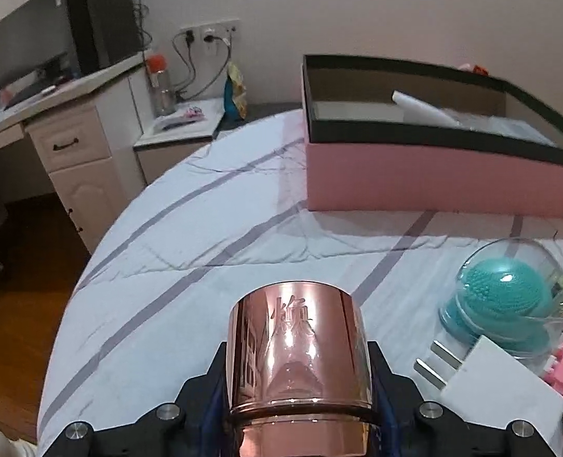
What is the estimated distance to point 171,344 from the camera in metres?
0.126

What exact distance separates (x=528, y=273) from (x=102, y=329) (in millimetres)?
204

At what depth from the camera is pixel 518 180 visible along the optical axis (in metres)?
0.170

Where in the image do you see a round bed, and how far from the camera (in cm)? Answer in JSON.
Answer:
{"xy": [251, 216], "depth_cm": 19.1}

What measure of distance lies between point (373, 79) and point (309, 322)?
34.6cm

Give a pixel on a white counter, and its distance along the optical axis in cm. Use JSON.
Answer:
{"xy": [44, 107], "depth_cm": 72.7}

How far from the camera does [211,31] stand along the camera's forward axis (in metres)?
1.083

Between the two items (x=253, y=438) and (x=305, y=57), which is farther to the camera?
(x=305, y=57)

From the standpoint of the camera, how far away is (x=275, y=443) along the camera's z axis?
0.194 ft

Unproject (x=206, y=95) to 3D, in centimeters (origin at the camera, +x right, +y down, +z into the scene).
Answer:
(-31.8, -57.2, 125.5)

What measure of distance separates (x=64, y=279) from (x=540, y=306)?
58.68 inches

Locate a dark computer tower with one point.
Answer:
[106,19]

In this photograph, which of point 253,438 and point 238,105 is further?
point 238,105

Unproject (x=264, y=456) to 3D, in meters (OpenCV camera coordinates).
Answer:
(-0.004, 0.050, 0.058)

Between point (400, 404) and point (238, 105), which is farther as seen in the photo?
point (238, 105)

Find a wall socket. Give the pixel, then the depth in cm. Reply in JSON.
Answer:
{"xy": [213, 28], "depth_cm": 107.5}

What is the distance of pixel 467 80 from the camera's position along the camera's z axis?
329 mm

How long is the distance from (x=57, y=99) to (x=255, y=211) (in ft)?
3.015

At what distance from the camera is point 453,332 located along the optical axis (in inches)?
4.83

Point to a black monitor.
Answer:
[28, 46]

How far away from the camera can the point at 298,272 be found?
15.6cm

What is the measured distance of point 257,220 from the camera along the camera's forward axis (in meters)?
0.188
